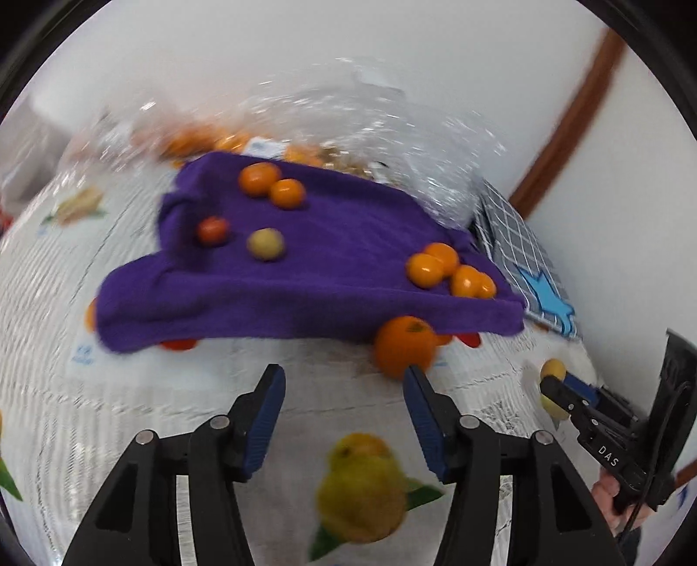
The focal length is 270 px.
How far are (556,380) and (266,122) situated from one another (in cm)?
47.6

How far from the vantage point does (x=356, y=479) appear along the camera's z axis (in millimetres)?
116

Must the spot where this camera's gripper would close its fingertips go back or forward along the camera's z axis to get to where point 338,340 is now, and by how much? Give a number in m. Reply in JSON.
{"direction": "forward", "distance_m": 0.049}

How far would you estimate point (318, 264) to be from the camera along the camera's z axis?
0.217m

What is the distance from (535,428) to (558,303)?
0.965 feet

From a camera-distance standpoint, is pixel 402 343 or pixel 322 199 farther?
pixel 322 199

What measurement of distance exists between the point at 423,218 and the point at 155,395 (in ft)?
1.174

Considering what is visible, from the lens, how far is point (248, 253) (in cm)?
19.6

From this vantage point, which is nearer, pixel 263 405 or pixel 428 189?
pixel 263 405

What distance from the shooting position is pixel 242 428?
0.235ft

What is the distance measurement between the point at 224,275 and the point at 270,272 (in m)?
0.035

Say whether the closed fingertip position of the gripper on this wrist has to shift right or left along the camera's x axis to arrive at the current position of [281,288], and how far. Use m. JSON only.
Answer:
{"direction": "left", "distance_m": 0.034}

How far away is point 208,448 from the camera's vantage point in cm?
6.1

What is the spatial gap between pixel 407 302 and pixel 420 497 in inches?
4.95

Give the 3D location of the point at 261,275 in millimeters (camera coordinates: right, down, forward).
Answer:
(-61, -19, 186)

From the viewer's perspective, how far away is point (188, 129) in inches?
10.61

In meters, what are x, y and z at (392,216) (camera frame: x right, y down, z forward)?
(0.063, -0.115, 0.345)

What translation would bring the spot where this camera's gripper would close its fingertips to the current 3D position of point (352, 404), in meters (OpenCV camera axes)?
(0.004, 0.026, 0.020)

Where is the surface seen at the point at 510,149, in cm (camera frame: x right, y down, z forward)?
(41.2, -38.1, 49.3)

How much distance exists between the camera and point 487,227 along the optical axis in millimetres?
406

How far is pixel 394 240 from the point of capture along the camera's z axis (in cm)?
29.5

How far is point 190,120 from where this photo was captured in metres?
0.266

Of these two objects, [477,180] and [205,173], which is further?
[477,180]

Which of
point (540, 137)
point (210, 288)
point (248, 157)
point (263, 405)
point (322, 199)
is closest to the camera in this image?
point (263, 405)

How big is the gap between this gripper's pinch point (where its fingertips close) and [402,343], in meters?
0.045

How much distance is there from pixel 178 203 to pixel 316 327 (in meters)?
0.133

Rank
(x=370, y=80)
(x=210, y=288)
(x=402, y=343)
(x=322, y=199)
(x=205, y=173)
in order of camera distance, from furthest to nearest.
(x=370, y=80), (x=322, y=199), (x=205, y=173), (x=402, y=343), (x=210, y=288)
